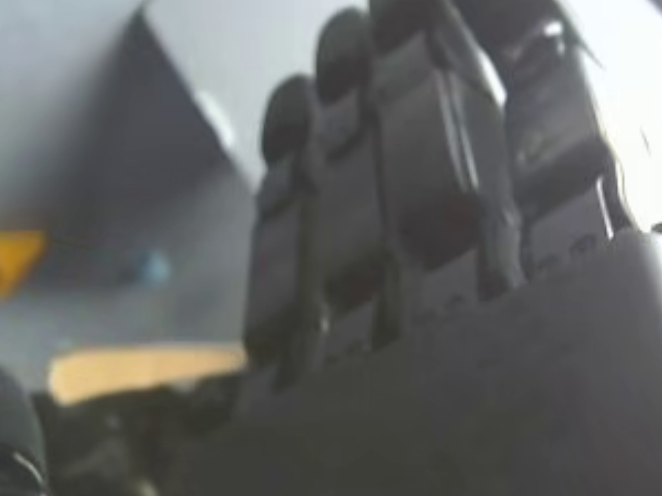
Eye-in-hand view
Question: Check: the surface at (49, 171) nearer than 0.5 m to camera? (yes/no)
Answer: yes

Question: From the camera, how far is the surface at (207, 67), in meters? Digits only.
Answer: 0.286

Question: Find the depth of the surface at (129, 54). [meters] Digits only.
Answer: 0.327

